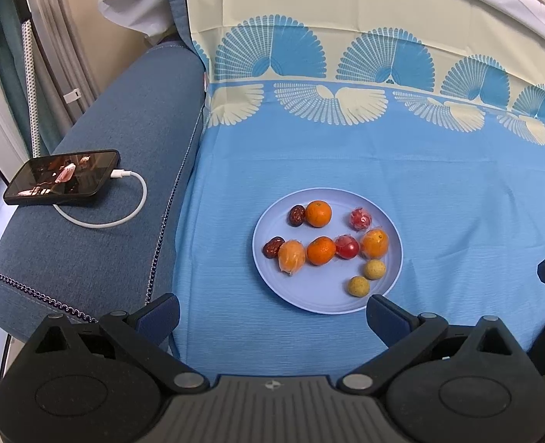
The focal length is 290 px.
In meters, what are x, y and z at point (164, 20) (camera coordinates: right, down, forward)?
(-0.272, -0.505, 0.553)

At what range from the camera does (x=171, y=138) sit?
0.423 metres

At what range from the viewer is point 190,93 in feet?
1.693

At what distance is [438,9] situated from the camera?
482 mm

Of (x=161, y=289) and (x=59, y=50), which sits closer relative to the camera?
(x=161, y=289)

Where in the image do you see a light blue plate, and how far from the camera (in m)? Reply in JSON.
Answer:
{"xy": [318, 301], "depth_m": 0.336}

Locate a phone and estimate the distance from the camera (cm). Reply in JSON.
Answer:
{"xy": [61, 178], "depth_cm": 25.7}

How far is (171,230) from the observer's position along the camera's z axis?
392 millimetres

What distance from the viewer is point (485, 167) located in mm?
476

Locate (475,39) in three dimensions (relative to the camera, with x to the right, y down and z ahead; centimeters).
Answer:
(54.8, -49.7, 51.2)

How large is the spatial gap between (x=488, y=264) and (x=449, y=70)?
1.824 feet

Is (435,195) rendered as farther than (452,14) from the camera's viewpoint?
No

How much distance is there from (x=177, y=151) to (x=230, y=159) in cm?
10.8

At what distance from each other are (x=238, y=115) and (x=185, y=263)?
38.4 centimetres

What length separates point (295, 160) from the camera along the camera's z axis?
511mm

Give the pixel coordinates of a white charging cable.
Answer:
[145,194]

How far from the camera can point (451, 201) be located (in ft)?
1.411

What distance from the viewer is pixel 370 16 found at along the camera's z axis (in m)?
0.525

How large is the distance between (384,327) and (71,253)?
268 millimetres

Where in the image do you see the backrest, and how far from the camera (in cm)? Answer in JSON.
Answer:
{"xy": [380, 27], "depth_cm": 54.0}

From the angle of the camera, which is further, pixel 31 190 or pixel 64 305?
pixel 31 190
